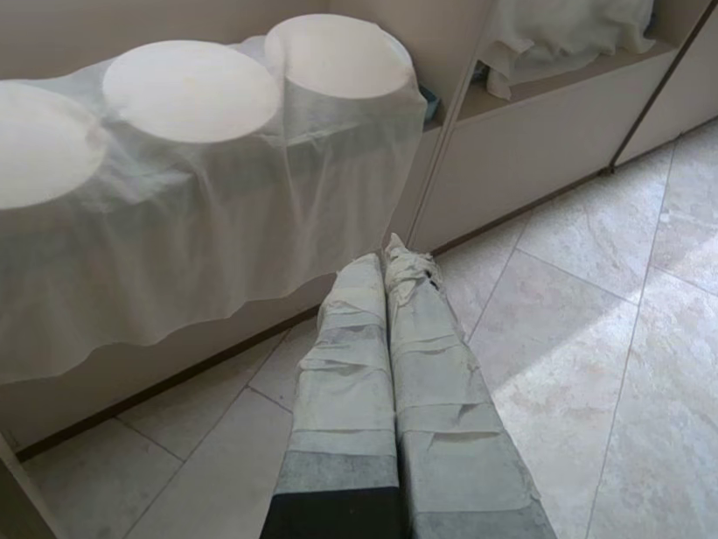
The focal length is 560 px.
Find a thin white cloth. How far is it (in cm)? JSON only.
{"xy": [125, 201], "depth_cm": 70.8}
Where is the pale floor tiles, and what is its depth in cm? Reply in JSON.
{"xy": [693, 332], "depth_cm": 141.1}
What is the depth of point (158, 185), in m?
0.74
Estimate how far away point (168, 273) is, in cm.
81.2
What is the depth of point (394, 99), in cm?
92.9
